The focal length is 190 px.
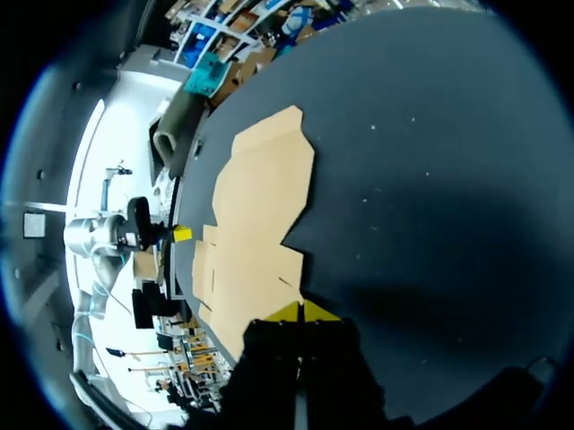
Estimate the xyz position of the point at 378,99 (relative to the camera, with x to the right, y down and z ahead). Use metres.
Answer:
(0.076, -0.126, 0.138)

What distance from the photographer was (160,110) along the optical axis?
6.368 ft

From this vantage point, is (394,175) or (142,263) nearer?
(394,175)

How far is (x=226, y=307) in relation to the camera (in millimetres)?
293

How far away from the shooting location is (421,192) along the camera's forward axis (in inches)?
4.41

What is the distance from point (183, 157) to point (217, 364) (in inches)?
112.67

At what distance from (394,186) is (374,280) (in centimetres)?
7.3

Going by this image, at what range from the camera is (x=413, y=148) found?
11.7 cm

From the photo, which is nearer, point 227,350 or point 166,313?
point 227,350

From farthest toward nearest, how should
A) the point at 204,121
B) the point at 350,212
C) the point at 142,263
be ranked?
the point at 204,121 > the point at 142,263 > the point at 350,212

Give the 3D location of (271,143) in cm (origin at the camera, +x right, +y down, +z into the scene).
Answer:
(-4.0, -12.2, 24.6)

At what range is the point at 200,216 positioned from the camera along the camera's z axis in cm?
44.0

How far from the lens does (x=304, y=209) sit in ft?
0.621

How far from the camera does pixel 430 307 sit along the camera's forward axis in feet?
0.320

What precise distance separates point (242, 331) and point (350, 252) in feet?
0.709

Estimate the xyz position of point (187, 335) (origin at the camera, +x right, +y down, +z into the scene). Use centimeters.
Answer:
(-205.8, 195.5, 260.9)

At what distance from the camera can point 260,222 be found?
0.784 feet

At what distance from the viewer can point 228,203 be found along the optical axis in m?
0.317

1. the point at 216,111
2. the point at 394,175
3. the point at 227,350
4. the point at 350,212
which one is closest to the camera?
the point at 394,175

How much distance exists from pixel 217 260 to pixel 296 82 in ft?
1.120

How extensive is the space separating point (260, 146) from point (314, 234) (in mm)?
176

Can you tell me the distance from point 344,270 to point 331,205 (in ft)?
0.191

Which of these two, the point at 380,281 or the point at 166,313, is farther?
the point at 166,313
